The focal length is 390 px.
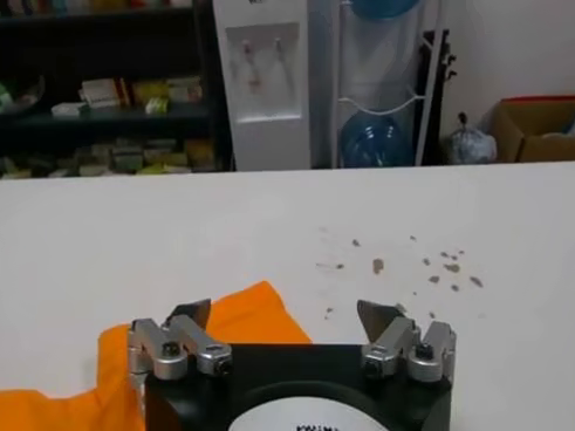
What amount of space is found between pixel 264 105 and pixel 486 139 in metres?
0.887

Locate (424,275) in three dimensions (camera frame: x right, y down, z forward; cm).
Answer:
(10.4, 4.6, 30.0)

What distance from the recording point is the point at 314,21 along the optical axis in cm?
152.7

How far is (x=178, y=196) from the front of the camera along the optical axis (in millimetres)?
408

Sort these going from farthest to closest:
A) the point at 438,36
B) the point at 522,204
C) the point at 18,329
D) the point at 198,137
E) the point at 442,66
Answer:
the point at 198,137 > the point at 442,66 > the point at 438,36 > the point at 522,204 > the point at 18,329

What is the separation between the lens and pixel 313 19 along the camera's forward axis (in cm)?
151.9

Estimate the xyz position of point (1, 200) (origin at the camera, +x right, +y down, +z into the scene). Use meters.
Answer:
(-0.325, -0.017, 0.420)

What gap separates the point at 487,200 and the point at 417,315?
16.4 cm

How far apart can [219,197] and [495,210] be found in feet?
0.863

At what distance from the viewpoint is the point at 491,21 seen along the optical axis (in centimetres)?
154.5

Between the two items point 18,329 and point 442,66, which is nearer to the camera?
point 18,329

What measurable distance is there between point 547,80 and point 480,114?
27.1cm

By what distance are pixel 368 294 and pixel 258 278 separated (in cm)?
8.5

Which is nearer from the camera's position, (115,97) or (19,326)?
(19,326)

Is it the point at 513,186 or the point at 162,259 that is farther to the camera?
the point at 513,186

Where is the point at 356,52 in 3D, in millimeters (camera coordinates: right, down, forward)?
(281, -671, 1613)

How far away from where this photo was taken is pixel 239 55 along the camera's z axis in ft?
4.258

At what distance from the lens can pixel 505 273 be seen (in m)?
0.298

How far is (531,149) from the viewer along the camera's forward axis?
58.31 inches

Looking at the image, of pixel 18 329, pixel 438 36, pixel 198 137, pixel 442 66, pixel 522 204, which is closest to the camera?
pixel 18 329

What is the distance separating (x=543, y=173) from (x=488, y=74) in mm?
1483

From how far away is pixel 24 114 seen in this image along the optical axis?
1.592 meters

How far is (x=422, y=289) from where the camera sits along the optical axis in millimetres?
289
